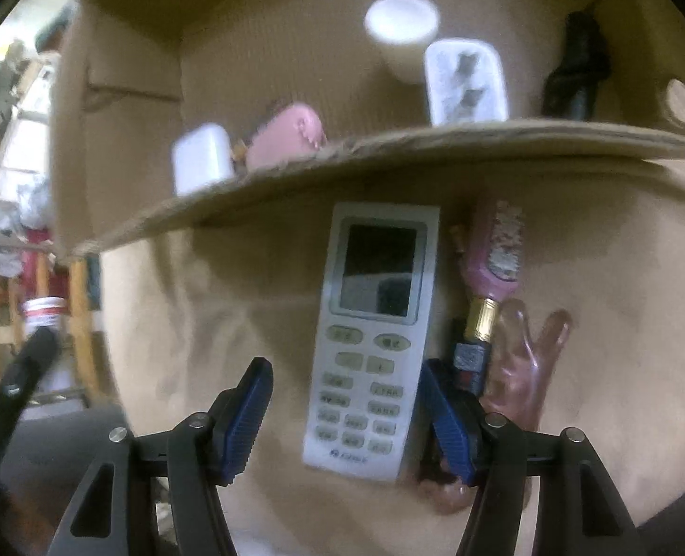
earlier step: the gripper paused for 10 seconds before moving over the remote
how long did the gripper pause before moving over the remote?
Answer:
it paused for 10 seconds.
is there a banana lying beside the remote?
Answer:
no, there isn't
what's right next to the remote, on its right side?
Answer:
a pink and black item with a gold band
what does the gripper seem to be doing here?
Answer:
reaching to pick up the white remote
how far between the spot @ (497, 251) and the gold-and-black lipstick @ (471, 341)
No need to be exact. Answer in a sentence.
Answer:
The gold-and-black lipstick @ (471, 341) lies at a distance from the spot @ (497, 251) of about 3 cm.
